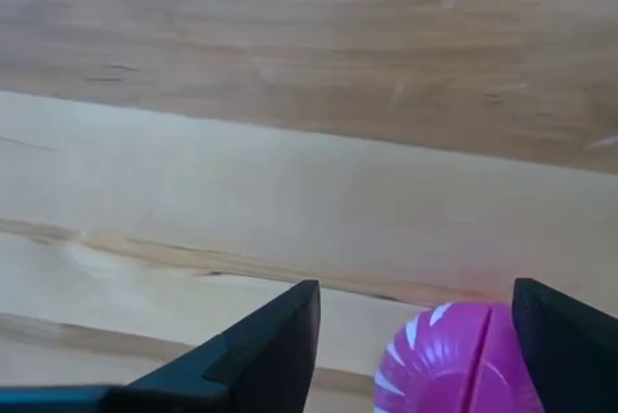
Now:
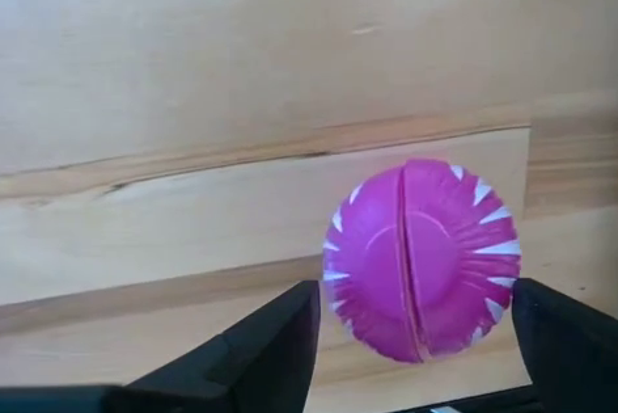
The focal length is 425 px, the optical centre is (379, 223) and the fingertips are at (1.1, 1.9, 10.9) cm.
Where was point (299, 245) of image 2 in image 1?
[358, 363]
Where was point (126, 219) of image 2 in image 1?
[211, 297]
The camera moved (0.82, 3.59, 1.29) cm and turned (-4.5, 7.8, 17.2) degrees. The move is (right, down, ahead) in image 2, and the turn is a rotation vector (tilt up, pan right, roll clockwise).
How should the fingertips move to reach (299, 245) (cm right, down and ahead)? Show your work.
Same point in image 1: (358, 363)
Lens distortion: small
Without the rotation = (358, 363) rotated by (4.5, -7.8, -17.2) degrees = (338, 337)
Shift in y = 337 - 245 = 92 px
Pixels from centre = 337 - 223 = 114 px
Depth = (focal length · move down - pixels from centre · move ahead) / shift = (425 · 3.59 - 114 · 1.29) / 92 = (1525.75 - 147.06) / 92 = 1378.69 / 92 = 15.0 cm
Right of the camera = (x - centre x) · depth / focal length = (299 - 379) · 15.0 / 425 = -2.8 cm
Down from the camera = (y - centre y) · depth / focal length = (245 - 223) · 15.0 / 425 = 0.8 cm
From the fingertips = (right, down, depth) - fingertips = (-2.8, 0.8, 15.0) - (1.1, 1.9, 10.9) = (-3.9, -1.1, 4.1) cm
Is that point where the fingertips would close? no
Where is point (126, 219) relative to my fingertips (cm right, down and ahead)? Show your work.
Same point in image 1: (211, 297)
Lens distortion: small
Without the rotation = (211, 297) rotated by (4.5, -7.8, -17.2) degrees = (171, 324)
Shift in y = 324 - 219 = 105 px
Pixels from centre = 324 - 223 = 101 px
Depth = (focal length · move down - pixels from centre · move ahead) / shift = (425 · 3.59 - 101 · 1.29) / 105 = (1525.75 - 130.29) / 105 = 1395.46 / 105 = 13.3 cm
Right of the camera = (x - centre x) · depth / focal length = (126 - 379) · 13.3 / 425 = -7.9 cm
Down from the camera = (y - centre y) · depth / focal length = (219 - 223) · 13.3 / 425 = -0.1 cm
From the fingertips = (right, down, depth) - fingertips = (-7.9, -0.1, 13.3) - (1.1, 1.9, 10.9) = (-9.0, -2.0, 2.4) cm
Is that point where the fingertips would close? no
